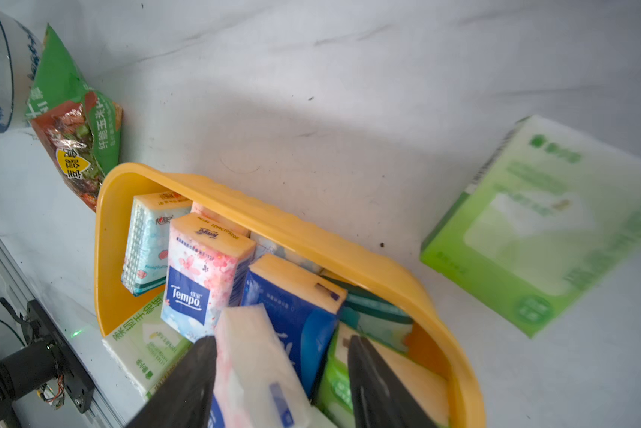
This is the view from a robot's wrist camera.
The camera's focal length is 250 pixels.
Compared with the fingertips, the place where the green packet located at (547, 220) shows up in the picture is higher.
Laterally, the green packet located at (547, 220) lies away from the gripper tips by 103 mm right.
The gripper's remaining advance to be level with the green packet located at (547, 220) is 24 mm.
